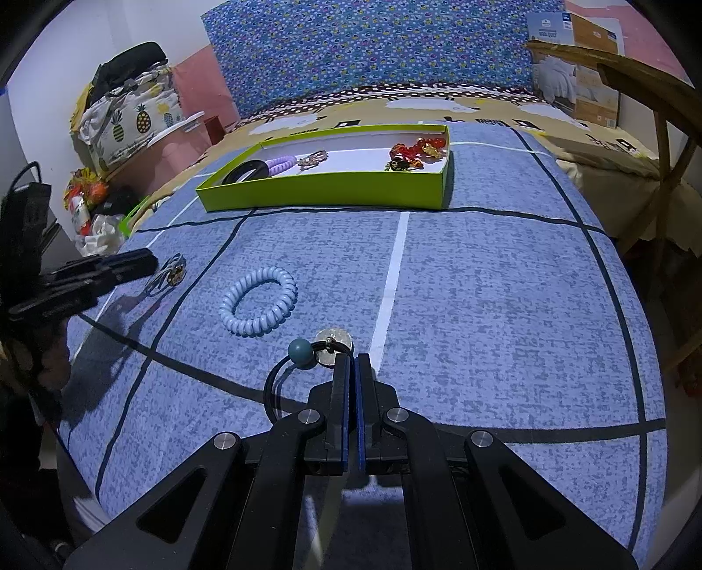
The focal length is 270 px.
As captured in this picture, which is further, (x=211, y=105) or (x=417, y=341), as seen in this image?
(x=211, y=105)

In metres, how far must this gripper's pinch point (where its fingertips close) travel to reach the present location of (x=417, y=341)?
0.036

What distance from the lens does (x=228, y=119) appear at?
1.271 m

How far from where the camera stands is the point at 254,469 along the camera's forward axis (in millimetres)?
61

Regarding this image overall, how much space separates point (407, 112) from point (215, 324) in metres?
0.840

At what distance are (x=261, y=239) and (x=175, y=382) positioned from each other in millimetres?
134

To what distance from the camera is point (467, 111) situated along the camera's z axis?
66.3 centimetres

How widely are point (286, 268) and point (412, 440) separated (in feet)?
0.495

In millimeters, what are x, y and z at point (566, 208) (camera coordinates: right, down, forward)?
(194, -76, 174)

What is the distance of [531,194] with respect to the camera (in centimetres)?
19.4

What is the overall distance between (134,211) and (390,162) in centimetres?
115.7

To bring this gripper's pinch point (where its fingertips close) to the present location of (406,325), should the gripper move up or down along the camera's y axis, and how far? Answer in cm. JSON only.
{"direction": "up", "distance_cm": 2.0}

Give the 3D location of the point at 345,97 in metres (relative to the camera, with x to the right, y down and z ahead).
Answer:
(-0.016, -0.924, 1.027)

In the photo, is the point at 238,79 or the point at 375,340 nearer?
the point at 375,340

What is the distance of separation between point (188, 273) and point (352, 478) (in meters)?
0.211

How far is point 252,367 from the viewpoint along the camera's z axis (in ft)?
0.452

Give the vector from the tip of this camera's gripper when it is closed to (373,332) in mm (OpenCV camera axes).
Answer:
(12, -17, 11)

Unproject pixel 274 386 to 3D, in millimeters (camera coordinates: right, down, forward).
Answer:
(-38, 47, 128)

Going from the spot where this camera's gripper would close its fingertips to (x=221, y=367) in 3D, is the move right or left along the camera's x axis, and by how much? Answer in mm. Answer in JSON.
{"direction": "left", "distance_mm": 75}

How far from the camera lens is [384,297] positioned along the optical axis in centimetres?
15.4

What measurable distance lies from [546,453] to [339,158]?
13.60 inches

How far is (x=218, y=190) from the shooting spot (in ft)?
0.850

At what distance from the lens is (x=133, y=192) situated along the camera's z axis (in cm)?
90.0

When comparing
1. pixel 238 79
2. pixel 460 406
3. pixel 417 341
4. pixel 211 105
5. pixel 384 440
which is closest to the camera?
pixel 384 440

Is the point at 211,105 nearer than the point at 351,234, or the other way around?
the point at 351,234

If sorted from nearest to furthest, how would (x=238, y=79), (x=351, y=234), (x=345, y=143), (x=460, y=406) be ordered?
(x=460, y=406) → (x=351, y=234) → (x=345, y=143) → (x=238, y=79)

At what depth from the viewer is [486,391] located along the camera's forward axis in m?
0.105
